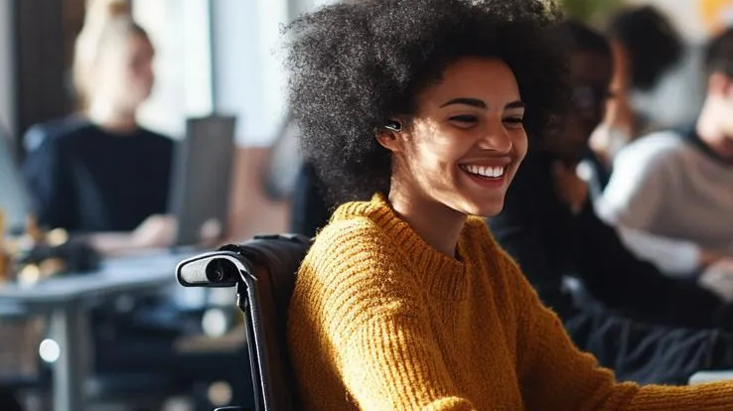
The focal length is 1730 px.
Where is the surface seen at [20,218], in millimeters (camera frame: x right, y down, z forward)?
(-779, 30, 3938)

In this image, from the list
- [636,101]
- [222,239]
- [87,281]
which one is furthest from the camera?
[636,101]

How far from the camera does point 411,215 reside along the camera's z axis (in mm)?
1741

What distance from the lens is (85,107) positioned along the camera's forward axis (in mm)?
5089

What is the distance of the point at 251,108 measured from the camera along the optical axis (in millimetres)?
7915

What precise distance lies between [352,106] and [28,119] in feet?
11.6

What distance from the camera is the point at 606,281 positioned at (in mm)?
2966

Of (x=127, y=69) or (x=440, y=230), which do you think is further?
(x=127, y=69)

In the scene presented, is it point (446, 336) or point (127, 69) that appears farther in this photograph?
point (127, 69)

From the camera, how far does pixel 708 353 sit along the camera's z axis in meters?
2.29

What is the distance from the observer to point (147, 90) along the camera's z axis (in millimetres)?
4791

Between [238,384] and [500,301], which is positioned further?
[238,384]

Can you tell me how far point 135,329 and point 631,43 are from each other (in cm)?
148

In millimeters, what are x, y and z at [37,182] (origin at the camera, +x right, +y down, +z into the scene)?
(-875, -62, 4648)

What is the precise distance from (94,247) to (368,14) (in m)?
2.27

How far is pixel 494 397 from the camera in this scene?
1728 millimetres

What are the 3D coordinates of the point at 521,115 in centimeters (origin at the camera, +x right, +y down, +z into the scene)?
(16, -9, 176)

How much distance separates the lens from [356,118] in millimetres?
1749

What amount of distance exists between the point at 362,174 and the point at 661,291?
126 centimetres

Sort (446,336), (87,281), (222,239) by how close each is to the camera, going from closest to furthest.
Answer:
(446,336)
(87,281)
(222,239)

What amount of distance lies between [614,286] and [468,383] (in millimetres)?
1365

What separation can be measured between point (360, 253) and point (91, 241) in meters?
2.77

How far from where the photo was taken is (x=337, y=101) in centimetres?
177
